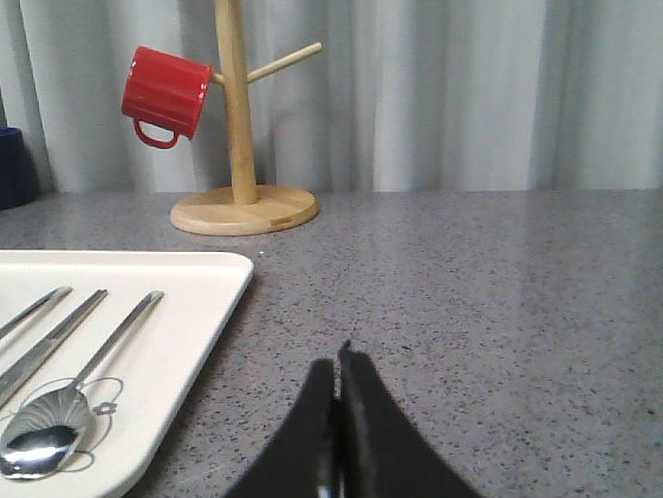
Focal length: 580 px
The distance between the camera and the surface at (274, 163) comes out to 687 millimeters.
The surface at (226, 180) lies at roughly 701 millimeters from the camera.
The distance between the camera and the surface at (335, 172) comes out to 690 millimeters.
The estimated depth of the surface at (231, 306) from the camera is 373 millimeters.
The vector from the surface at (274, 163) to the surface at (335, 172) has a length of 72 millimeters.
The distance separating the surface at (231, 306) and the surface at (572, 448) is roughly 211 millimeters.
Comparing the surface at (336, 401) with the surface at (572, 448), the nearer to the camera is the surface at (336, 401).
